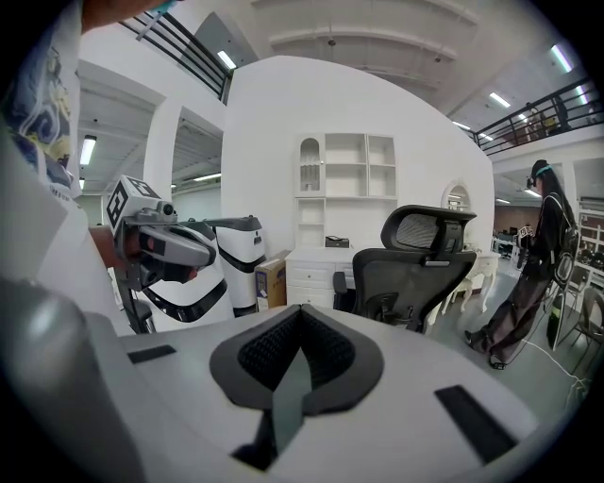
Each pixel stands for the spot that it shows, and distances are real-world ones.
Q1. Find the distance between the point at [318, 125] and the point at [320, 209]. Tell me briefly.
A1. Roughly 0.97 m.

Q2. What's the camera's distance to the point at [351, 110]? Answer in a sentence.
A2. It's roughly 1.25 m from the lens.

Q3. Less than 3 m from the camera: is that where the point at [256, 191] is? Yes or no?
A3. yes

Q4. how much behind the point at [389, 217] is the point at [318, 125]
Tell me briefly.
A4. Close to 0.93 m.

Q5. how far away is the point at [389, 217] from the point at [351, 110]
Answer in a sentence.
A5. My estimate is 1.62 m.

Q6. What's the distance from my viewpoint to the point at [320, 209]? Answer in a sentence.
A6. The depth is 1.44 m.

